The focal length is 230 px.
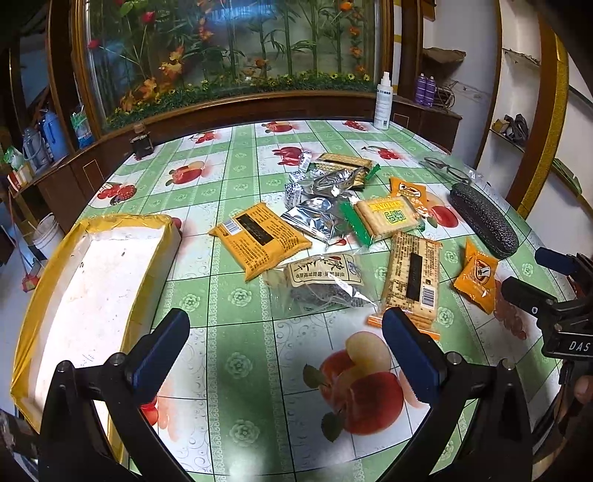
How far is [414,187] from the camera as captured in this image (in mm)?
326

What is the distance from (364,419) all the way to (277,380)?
0.252 ft

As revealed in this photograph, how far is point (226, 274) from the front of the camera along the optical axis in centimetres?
23.1

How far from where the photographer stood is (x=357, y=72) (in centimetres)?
104.8

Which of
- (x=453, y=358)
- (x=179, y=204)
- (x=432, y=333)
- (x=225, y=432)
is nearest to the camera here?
(x=453, y=358)

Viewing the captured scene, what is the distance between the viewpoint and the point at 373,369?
15.6 cm

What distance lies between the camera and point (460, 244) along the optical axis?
0.24 meters

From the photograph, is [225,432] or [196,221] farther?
[196,221]

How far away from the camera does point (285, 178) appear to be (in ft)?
1.17

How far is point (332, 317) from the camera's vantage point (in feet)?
0.63

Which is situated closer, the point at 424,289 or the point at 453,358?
the point at 453,358

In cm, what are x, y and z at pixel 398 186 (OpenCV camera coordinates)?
(18.2, -9.0, 32.5)

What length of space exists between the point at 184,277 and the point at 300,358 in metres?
0.15

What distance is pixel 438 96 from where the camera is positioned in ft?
3.36

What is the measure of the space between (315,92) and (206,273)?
1.23 m

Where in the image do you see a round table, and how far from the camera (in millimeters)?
[237,370], 162 millimeters

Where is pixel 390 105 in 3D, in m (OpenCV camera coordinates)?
(0.288, -0.378, 0.495)

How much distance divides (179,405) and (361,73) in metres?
1.58
